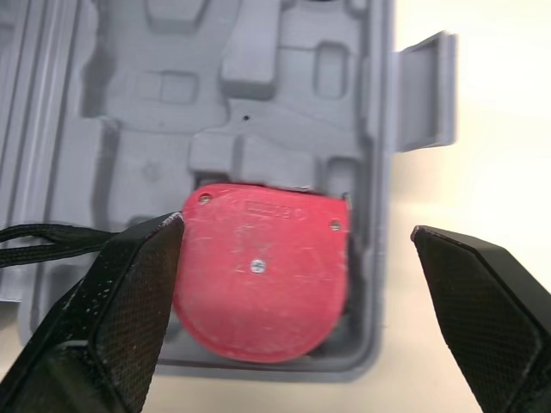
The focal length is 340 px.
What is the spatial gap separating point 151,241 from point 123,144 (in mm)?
65

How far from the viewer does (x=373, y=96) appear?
0.404 feet

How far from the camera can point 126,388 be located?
61 mm

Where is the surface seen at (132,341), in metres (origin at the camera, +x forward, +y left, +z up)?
(0.064, 0.028, -0.025)

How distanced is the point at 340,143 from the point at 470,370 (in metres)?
0.083

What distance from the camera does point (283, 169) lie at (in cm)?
12.1

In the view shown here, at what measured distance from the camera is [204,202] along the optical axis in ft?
0.364

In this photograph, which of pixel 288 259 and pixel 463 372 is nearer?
pixel 463 372

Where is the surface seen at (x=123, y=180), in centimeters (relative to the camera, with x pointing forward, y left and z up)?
(12.3, 5.7, 1.0)

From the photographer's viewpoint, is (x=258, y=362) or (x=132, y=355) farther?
(x=258, y=362)

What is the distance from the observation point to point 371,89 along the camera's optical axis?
12.4cm

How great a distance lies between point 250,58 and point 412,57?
0.191 feet

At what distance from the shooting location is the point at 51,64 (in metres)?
0.119

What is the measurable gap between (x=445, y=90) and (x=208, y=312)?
10.3 centimetres

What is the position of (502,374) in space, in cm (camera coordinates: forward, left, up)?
(6.1, -4.1, -3.1)

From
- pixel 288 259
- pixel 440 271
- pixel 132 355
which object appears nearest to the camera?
pixel 132 355

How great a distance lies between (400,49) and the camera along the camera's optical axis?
143mm

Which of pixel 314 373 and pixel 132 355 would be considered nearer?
pixel 132 355

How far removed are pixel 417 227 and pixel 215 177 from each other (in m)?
0.070

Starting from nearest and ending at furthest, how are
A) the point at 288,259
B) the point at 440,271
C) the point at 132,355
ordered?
the point at 132,355, the point at 440,271, the point at 288,259

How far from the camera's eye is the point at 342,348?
11.6cm

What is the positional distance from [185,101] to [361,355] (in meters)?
0.112

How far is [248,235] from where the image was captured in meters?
0.108
